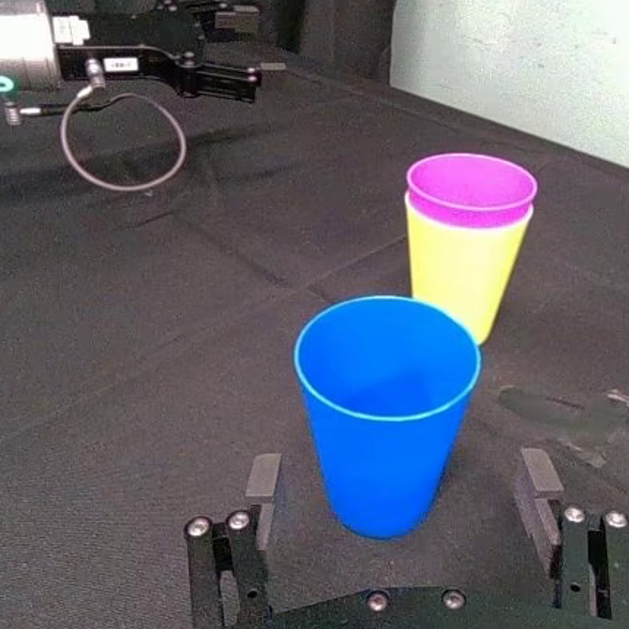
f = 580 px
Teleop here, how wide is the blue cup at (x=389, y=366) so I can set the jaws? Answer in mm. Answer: Approx. 55 millimeters.
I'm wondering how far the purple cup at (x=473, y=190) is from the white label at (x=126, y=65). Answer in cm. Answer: Approx. 25.0 centimeters.
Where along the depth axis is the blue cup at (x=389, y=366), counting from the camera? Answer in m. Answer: Approx. 0.240 meters.
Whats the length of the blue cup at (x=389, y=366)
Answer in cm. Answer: Approx. 8.7 centimeters.
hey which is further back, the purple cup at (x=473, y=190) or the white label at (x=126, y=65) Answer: The white label.
